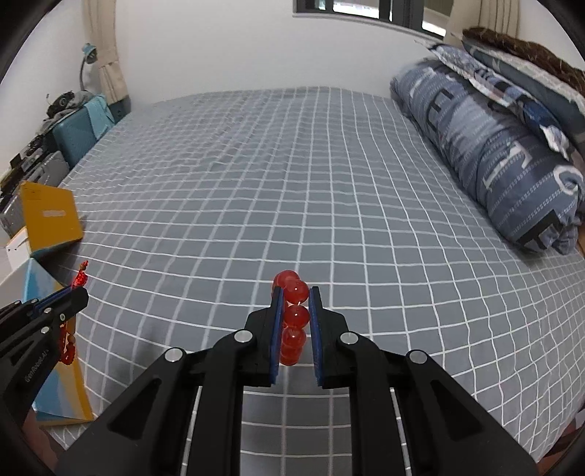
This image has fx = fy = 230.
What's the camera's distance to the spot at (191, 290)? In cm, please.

28.1

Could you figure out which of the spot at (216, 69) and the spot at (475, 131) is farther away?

spot at (216, 69)

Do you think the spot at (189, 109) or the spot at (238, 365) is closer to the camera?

spot at (238, 365)

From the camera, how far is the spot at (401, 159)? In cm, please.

56.9

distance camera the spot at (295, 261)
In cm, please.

32.3

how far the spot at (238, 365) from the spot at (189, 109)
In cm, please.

104.0

